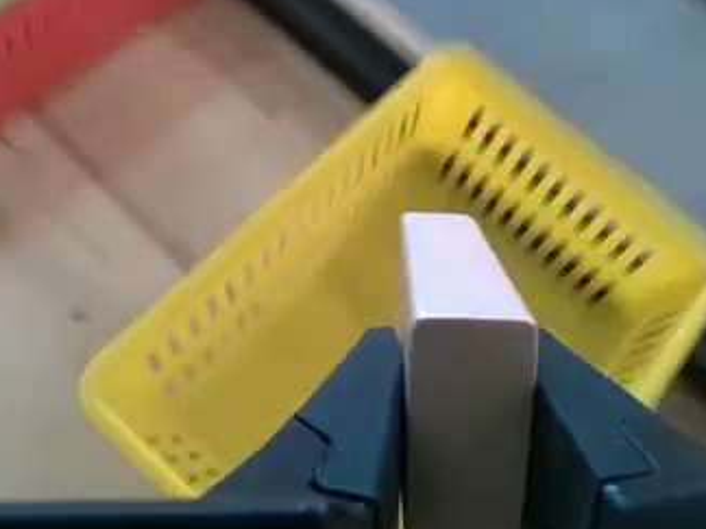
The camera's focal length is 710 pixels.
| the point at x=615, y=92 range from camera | 1042 mm |
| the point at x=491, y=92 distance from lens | 223 mm |
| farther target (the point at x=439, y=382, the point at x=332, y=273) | the point at x=332, y=273 |
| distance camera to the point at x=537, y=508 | 78 mm |
